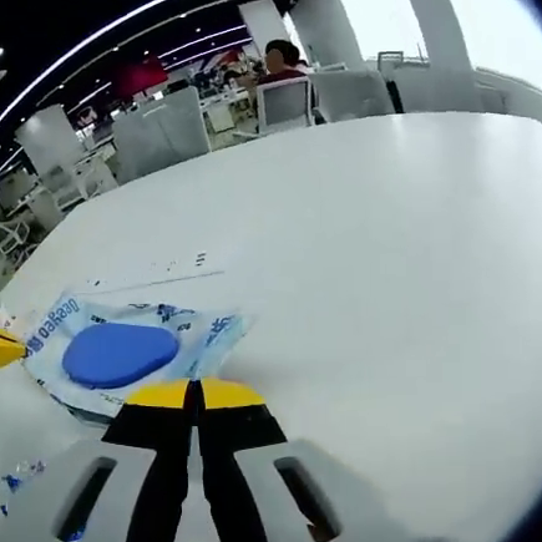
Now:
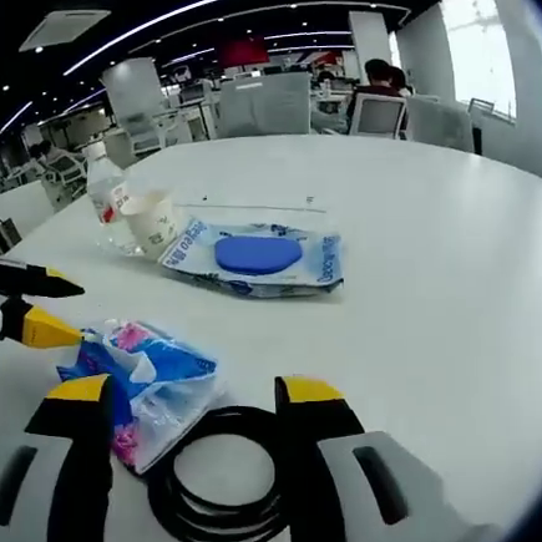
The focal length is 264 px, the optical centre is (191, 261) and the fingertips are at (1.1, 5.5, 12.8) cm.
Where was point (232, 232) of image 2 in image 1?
[106, 316]
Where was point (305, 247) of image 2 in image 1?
[186, 340]
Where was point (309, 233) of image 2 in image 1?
[196, 316]
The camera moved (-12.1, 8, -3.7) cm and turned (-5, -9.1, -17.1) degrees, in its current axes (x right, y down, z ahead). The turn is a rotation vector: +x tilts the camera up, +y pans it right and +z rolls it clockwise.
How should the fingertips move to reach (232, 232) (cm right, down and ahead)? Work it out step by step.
In image 1: (106, 316)
Lens distortion: small
Without the rotation = (106, 316) rotated by (5, 9.1, 17.1) degrees = (142, 271)
Parallax in x = 142 - 232 = -90 px
Pixels from centre = 142 - 191 = -49 px
Depth = (focal length * move right - pixels from centre * move ahead) / parallax = (264 * (-12.1) - (-49) * (-3.7)) / (-90) = (-3194.4 - 181.3) / (-90) = -3375.7 / (-90) = 37.5 cm
Right of the camera = (x - centre x) * depth / focal length = (232 - 191) * 37.5 / 264 = 5.8 cm
Down from the camera = (y - centre y) * depth / focal length = (232 - 261) * 37.5 / 264 = -4.1 cm
From the fingertips = (right, down, depth) - fingertips = (5.8, -4.1, 37.5) - (1.1, 5.5, 12.8) = (4.7, -9.6, 24.7) cm
Would closing now pinch that exact spot? no
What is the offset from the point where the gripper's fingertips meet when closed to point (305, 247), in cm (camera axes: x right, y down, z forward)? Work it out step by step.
In image 1: (186, 340)
Lens distortion: too large to triangulate
Depth ≈ 30.2 cm
Right of the camera ≈ 14.1 cm
Down from the camera ≈ -1.7 cm
From the fingertips = (right, down, depth) - fingertips = (14.1, -1.7, 30.2) - (1.1, 5.5, 12.8) = (13.0, -7.2, 17.4) cm
Would closing now pinch that exact spot? no
